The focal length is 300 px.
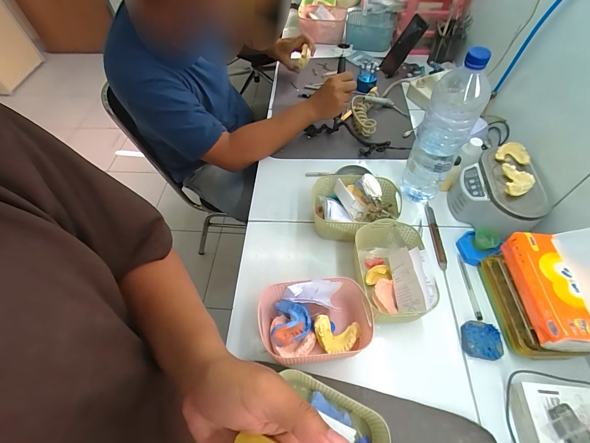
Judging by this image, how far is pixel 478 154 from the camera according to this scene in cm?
64.0

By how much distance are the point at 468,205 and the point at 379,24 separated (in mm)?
724

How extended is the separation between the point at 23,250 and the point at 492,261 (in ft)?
2.109

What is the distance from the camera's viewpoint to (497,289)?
53.5 cm

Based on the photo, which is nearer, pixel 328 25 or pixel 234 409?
pixel 234 409

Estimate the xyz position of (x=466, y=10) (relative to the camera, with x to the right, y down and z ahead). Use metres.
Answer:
(0.480, -0.590, 0.841)

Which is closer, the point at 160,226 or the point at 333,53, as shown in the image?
the point at 160,226

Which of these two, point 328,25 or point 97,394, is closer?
point 97,394

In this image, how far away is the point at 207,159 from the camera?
77.7 cm

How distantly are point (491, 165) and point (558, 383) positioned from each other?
38.6 centimetres

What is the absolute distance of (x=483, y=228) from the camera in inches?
23.66

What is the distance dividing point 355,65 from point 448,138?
592 millimetres

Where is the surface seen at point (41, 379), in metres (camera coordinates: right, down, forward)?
(-0.153, 0.095, 0.182)

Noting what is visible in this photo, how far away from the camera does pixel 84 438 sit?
0.664ft

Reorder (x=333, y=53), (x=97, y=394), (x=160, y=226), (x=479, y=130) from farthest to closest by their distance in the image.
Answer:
(x=333, y=53) → (x=479, y=130) → (x=160, y=226) → (x=97, y=394)

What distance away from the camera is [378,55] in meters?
1.009

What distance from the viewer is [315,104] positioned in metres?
0.739

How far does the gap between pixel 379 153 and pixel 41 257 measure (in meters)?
0.694

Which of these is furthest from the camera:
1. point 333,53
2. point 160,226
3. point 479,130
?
point 333,53

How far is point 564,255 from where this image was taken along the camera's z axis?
468mm

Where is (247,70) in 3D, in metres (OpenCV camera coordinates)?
(-0.344, -1.082, 2.156)

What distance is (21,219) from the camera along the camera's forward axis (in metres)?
0.188

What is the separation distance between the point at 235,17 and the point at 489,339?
797 millimetres
